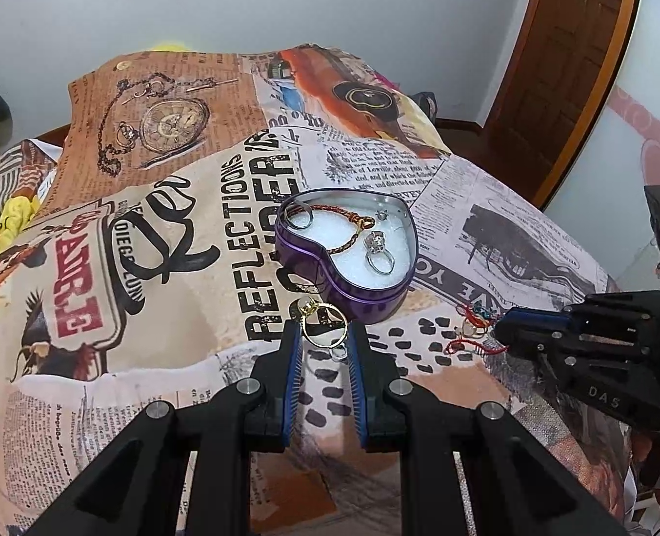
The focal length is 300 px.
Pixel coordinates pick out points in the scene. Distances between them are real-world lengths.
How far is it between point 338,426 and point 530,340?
123mm

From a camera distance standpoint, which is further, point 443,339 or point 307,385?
point 443,339

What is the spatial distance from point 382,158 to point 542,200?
112.1cm

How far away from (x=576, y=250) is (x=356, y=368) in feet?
1.09

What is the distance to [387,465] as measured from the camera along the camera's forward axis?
4.62 inches

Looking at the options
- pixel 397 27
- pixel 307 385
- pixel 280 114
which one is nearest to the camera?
pixel 307 385

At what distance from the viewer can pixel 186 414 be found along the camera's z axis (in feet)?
0.23

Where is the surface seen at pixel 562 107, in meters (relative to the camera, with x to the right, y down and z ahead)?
(1.408, -0.940, 1.197)

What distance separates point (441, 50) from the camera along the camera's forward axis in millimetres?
1354

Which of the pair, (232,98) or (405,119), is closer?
(232,98)

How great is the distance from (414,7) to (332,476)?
5.944ft

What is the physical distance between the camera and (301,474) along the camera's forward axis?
0.369 feet

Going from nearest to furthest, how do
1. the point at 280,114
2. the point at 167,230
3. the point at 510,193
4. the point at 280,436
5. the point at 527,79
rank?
the point at 280,436
the point at 167,230
the point at 510,193
the point at 280,114
the point at 527,79

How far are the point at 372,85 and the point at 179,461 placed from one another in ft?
2.48

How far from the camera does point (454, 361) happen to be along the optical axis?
0.554 ft

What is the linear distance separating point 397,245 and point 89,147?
53.7 cm

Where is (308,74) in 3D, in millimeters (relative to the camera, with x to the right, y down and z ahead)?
(-52, -463, 613)

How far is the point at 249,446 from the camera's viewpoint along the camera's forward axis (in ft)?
0.22

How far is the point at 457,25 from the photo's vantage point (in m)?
1.21

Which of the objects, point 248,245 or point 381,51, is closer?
point 248,245

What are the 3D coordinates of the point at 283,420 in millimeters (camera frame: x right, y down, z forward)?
(-12, 41, 72)

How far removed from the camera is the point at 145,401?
0.13 metres

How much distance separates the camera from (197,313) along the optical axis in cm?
16.9
